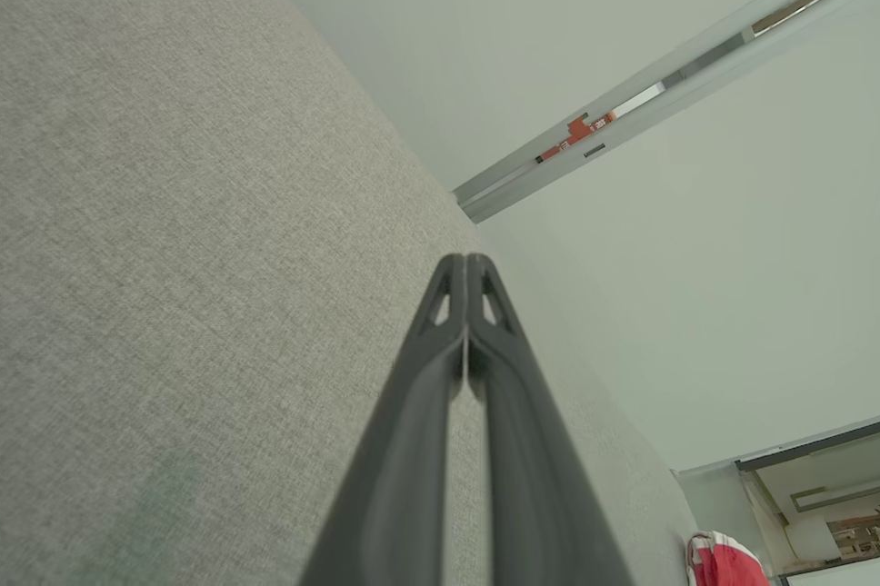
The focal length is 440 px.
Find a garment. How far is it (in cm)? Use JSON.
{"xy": [725, 560], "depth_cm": 46.8}
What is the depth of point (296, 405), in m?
0.19
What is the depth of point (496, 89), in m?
0.69
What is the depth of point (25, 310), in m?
0.13
